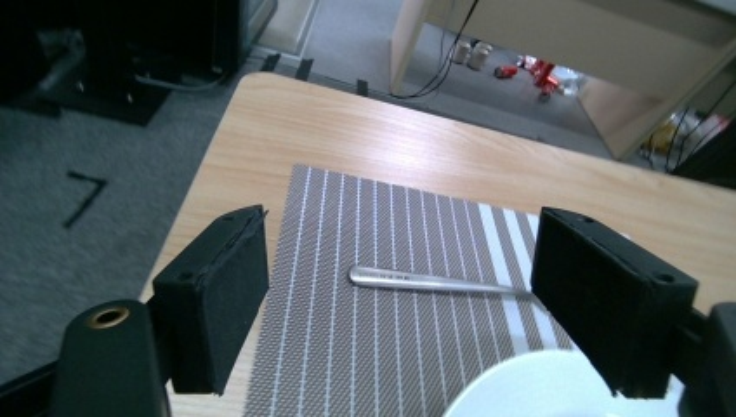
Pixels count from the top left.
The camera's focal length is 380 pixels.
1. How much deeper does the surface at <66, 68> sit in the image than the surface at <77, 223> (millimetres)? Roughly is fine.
About 297 mm
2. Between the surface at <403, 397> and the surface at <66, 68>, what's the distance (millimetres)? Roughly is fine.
About 1486 mm
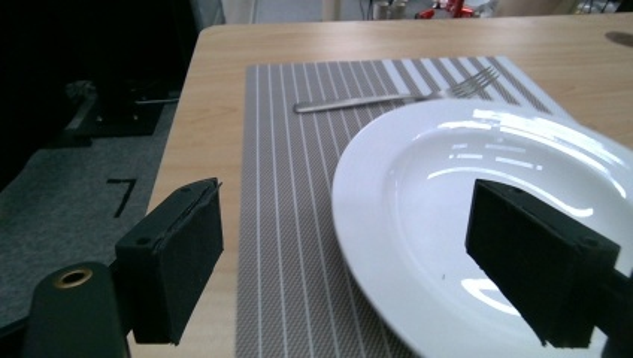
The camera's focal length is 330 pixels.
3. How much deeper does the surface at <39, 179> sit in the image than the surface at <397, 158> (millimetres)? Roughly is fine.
About 884 mm
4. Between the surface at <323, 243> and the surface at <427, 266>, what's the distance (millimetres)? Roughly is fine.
About 63 mm
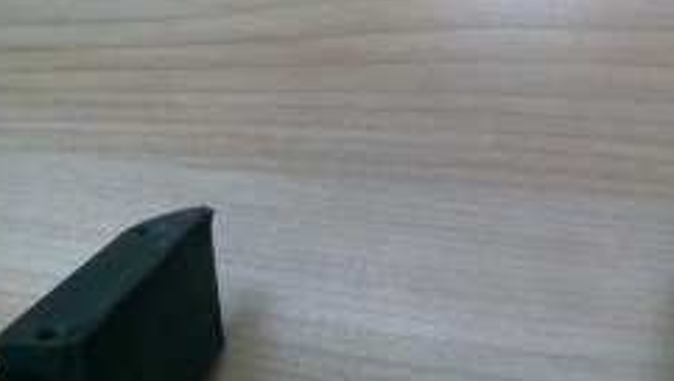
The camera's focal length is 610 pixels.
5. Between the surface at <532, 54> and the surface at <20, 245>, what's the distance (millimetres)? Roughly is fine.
About 99 mm
